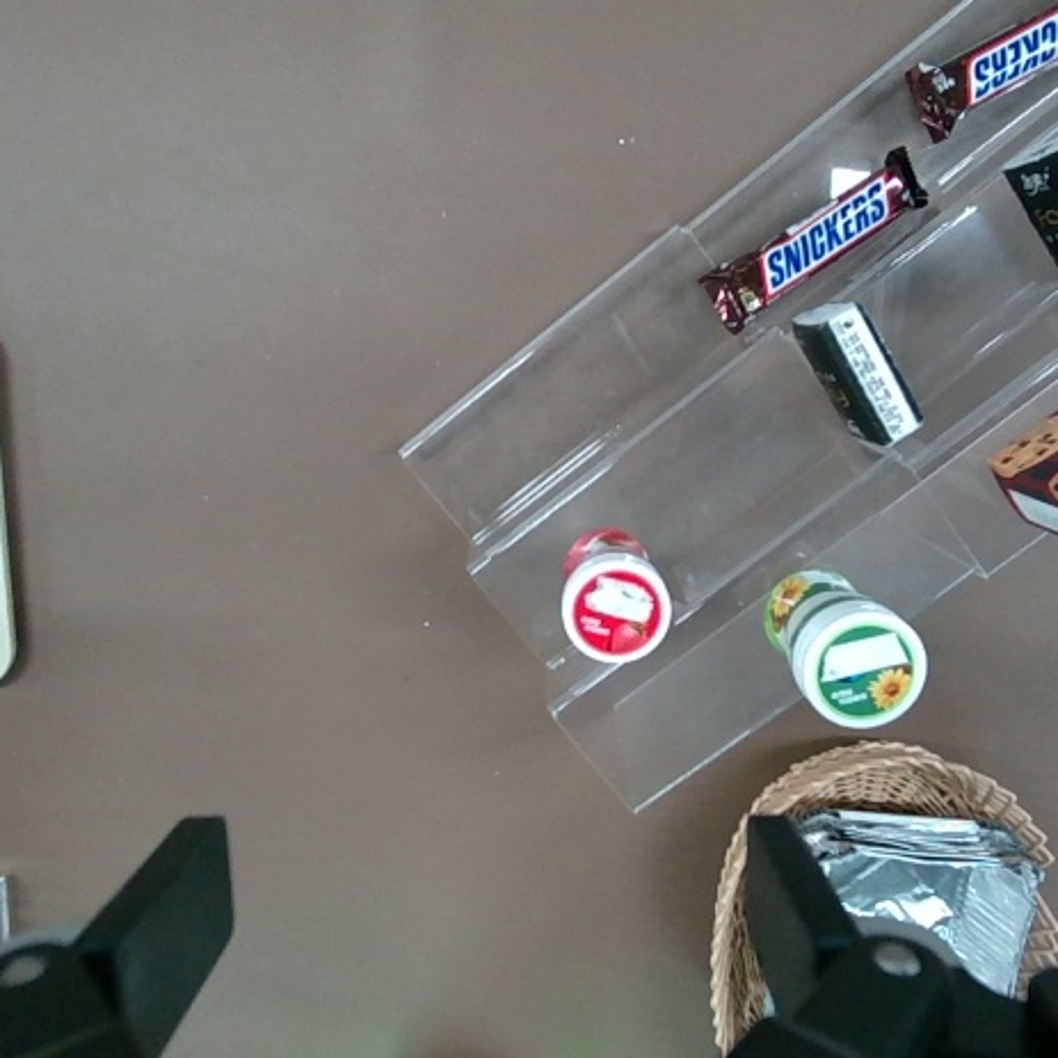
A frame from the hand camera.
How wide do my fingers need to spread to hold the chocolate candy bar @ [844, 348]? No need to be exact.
Roughly 3cm.
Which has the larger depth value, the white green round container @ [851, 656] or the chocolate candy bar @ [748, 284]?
The chocolate candy bar.
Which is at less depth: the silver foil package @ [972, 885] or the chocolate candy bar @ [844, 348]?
The chocolate candy bar.
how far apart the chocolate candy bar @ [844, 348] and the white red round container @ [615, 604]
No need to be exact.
Roughly 17cm.
